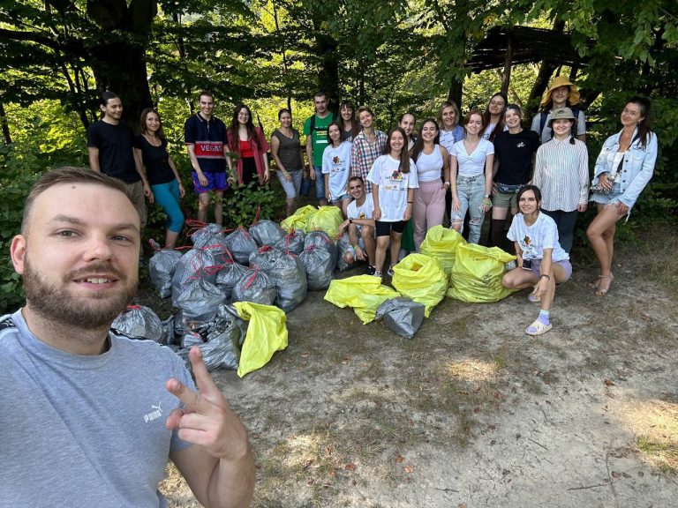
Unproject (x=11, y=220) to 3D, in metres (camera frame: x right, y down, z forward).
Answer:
(-2.93, -0.30, 3.62)

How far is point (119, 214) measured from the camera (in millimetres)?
1056

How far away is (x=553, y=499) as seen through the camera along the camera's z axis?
2.26 meters

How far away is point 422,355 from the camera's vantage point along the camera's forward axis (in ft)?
11.5

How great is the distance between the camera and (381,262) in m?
4.76

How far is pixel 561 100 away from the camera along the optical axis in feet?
14.7

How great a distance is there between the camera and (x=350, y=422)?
283cm

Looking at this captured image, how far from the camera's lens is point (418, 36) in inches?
303

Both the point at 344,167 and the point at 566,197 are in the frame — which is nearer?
the point at 566,197

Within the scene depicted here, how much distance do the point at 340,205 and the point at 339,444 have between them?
12.2 ft

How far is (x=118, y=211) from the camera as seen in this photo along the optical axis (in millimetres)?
1060

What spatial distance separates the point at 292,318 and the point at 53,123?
602cm

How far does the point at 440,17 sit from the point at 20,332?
6.21 meters

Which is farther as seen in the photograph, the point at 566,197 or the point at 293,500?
the point at 566,197

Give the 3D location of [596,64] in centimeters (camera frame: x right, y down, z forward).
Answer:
(317, -233, 500)

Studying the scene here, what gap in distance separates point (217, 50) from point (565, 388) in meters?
7.59

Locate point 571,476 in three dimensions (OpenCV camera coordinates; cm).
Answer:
(137, 131, 239)

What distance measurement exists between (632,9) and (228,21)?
771 centimetres

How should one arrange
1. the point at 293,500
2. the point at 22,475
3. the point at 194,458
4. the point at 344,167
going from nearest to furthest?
the point at 22,475 < the point at 194,458 < the point at 293,500 < the point at 344,167

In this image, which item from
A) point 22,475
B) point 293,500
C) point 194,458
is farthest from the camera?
point 293,500

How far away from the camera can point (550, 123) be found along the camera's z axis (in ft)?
14.8

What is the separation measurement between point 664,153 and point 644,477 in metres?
4.87

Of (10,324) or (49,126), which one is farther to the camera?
(49,126)
